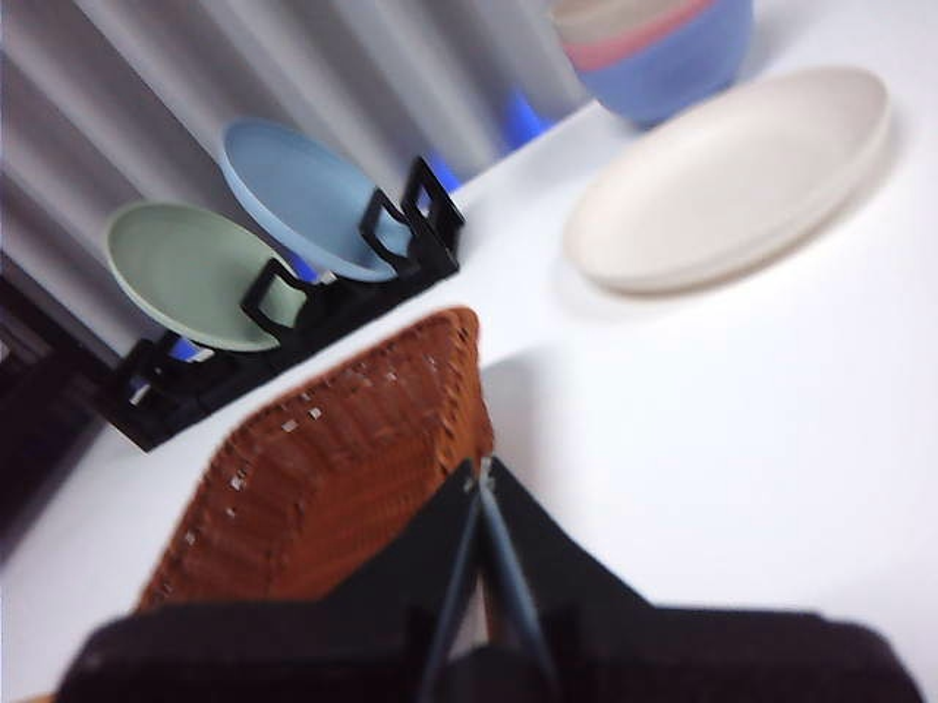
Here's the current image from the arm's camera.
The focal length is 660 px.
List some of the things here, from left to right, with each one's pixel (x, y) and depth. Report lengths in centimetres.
1. black dish rack: [151, 396]; 72.7 cm
2. light green plate: [191, 270]; 67.1 cm
3. light blue plate: [311, 199]; 64.0 cm
4. brown woven basket: [327, 473]; 42.0 cm
5. pink bowl: [598, 54]; 51.0 cm
6. blue bowl: [704, 56]; 49.7 cm
7. white plate: [724, 186]; 43.4 cm

